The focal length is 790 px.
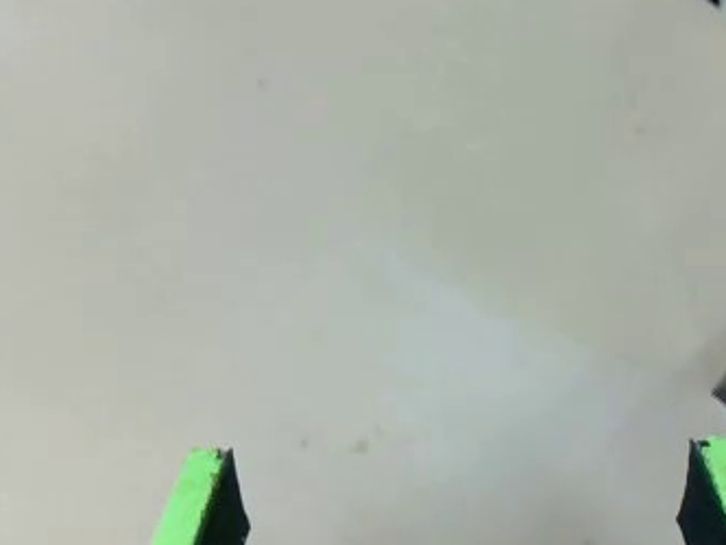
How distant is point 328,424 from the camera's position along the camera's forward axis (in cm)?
35.8

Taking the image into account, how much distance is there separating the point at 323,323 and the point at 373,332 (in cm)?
2.4

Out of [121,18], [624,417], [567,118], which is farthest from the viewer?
[121,18]

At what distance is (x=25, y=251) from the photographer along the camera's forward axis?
400 millimetres

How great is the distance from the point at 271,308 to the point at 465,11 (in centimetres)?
19.1

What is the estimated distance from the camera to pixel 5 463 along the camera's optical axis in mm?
367

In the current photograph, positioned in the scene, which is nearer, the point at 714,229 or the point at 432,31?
the point at 714,229

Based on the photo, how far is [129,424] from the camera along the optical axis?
0.367 meters

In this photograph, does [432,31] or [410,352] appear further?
[432,31]

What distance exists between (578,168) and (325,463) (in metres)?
0.188

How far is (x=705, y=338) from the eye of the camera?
351 millimetres

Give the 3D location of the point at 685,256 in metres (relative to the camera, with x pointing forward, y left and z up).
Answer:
(0.363, -0.156, 0.008)

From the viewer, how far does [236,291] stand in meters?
0.381

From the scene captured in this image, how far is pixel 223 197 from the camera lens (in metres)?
0.396

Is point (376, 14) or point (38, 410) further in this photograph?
point (376, 14)

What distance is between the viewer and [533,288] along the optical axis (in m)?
0.366

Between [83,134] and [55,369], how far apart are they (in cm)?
12.9

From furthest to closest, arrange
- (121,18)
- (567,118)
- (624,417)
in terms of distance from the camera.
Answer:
(121,18) → (567,118) → (624,417)

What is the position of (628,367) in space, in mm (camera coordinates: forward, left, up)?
(351, -122, -44)

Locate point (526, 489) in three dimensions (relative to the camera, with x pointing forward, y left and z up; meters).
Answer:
(0.340, -0.072, -0.097)

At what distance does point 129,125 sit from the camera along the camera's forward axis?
0.415m

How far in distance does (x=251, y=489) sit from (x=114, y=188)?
0.171m

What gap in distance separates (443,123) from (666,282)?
136 mm
